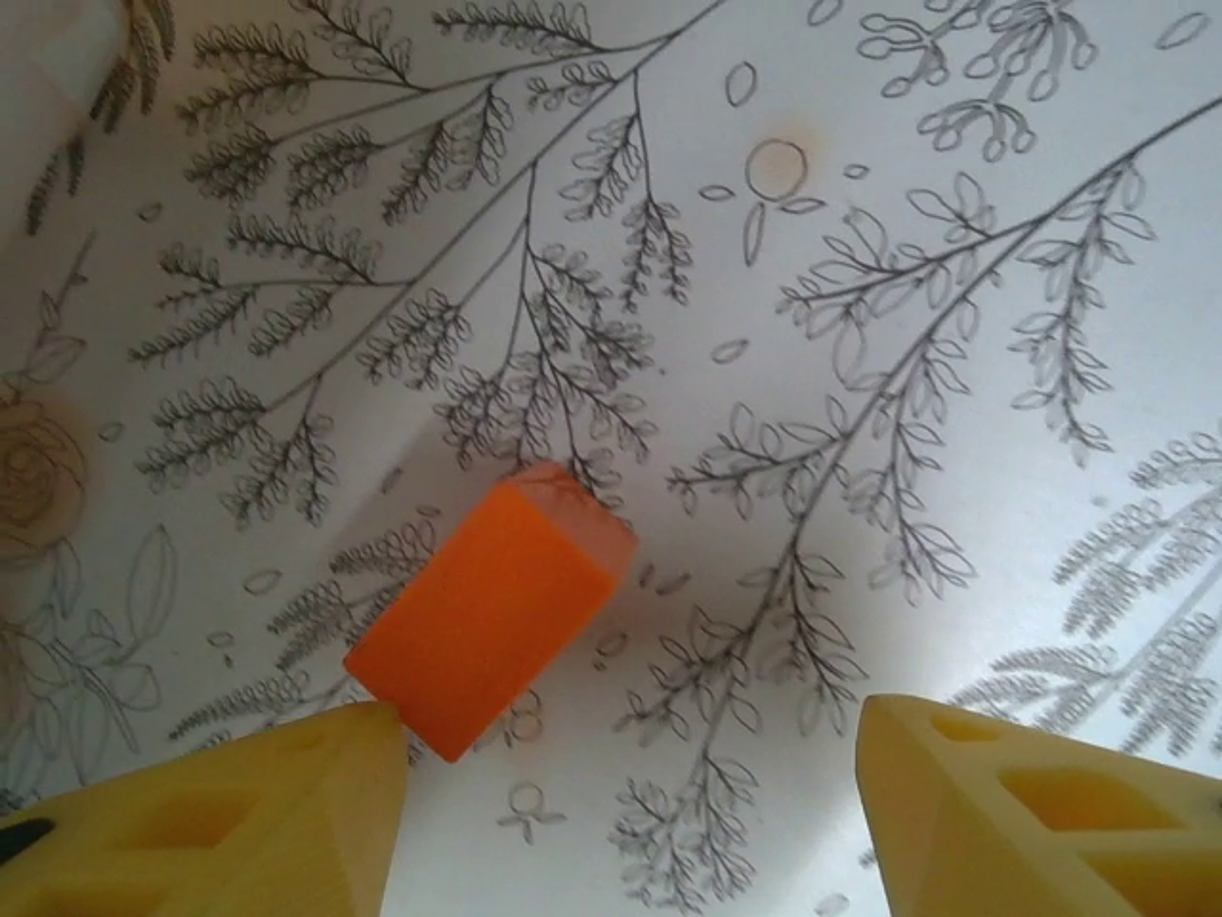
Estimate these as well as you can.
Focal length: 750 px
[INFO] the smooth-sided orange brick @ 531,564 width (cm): 1.9
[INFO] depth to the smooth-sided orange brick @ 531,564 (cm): 9.0
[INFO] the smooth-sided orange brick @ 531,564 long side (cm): 3.9
